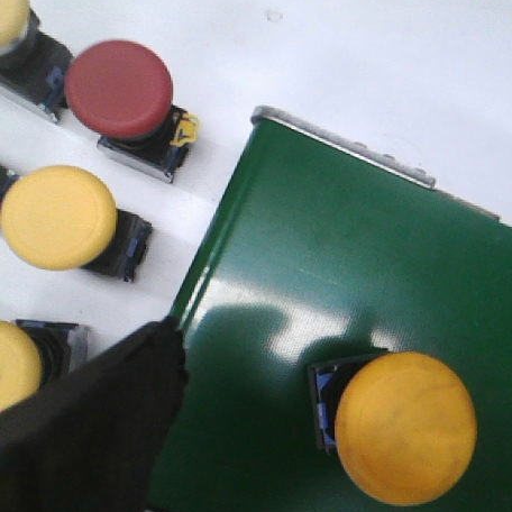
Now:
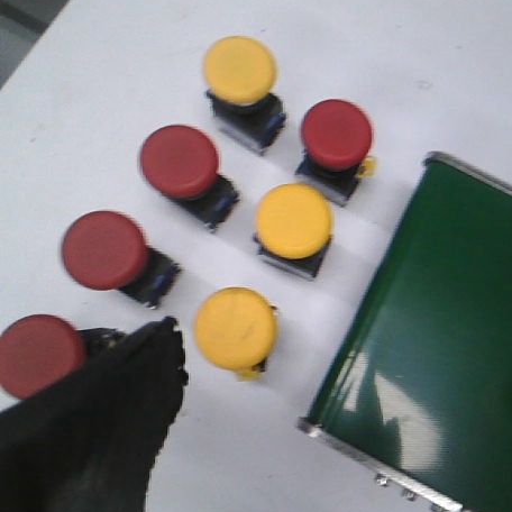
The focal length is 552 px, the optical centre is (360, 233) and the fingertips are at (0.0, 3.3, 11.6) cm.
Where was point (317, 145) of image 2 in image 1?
[91, 107]
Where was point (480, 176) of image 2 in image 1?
[317, 136]
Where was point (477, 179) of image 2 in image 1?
[315, 139]
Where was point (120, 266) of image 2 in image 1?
out of view
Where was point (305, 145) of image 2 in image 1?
[72, 109]
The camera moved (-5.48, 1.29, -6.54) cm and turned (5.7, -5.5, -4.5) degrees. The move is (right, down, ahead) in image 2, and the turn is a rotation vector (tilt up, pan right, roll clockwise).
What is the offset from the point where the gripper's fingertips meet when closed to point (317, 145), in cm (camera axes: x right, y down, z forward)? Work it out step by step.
In image 1: (91, 107)
Lens distortion: small
Without the rotation = (91, 107) rotated by (-5.7, 5.5, 4.5) degrees = (166, 150)
Shift in x = 166 - 317 = -151 px
Pixels from centre = 166 - 360 = -194 px
Depth = (focal length * move right - pixels from centre * move ahead) / shift = (552 * (-5.48) - (-194) * (-6.54)) / (-151) = (-3024.96 - 1268.76) / (-151) = -4293.72 / (-151) = 28.4 cm
Right of the camera = (x - centre x) * depth / focal length = (317 - 360) * 28.4 / 552 = -2.2 cm
Down from the camera = (y - centre y) * depth / focal length = (145 - 233) * 28.4 / 552 = -4.5 cm
From the fingertips = (right, down, depth) - fingertips = (-2.2, -4.5, 28.4) - (0.0, 3.3, 11.6) = (-2.2, -7.8, 16.8) cm
Would closing now pinch that exact spot? no
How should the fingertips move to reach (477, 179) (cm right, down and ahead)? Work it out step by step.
In image 1: (315, 139)
Lens distortion: small
Without the rotation = (315, 139) rotated by (-5.7, 5.5, 4.5) degrees = (374, 194)
Shift in x = 374 - 477 = -103 px
Pixels from centre = 374 - 360 = 14 px
Depth = (focal length * move right - pixels from centre * move ahead) / shift = (552 * (-5.48) - 14 * (-6.54)) / (-103) = (-3024.96 - (-91.56)) / (-103) = -2933.4 / (-103) = 28.5 cm
Right of the camera = (x - centre x) * depth / focal length = (477 - 360) * 28.5 / 552 = 6.0 cm
Down from the camera = (y - centre y) * depth / focal length = (179 - 233) * 28.5 / 552 = -2.8 cm
From the fingertips = (right, down, depth) - fingertips = (6.0, -2.8, 28.5) - (0.0, 3.3, 11.6) = (6.0, -6.1, 16.9) cm
Would closing now pinch that exact spot? no
